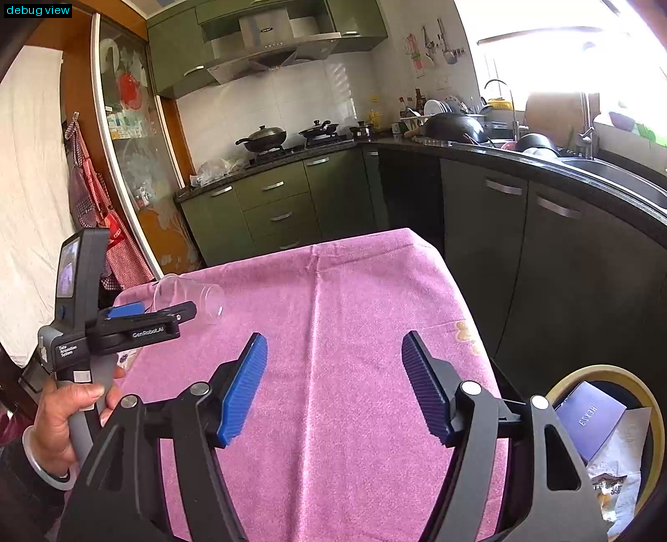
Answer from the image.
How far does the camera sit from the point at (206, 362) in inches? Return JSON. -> {"value_in": 10.0}
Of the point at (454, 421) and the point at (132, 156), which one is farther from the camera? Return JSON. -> {"value": "point at (132, 156)"}
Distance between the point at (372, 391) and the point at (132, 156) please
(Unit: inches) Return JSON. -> {"value_in": 59.9}
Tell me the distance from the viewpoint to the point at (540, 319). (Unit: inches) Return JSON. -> {"value_in": 19.9}
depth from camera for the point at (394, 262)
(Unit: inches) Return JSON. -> {"value_in": 12.8}
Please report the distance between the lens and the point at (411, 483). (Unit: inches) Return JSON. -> {"value_in": 4.7}
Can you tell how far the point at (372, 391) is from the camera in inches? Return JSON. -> {"value_in": 7.5}
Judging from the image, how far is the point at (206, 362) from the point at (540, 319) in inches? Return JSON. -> {"value_in": 29.4}
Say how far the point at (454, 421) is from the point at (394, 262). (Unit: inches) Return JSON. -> {"value_in": 10.7}
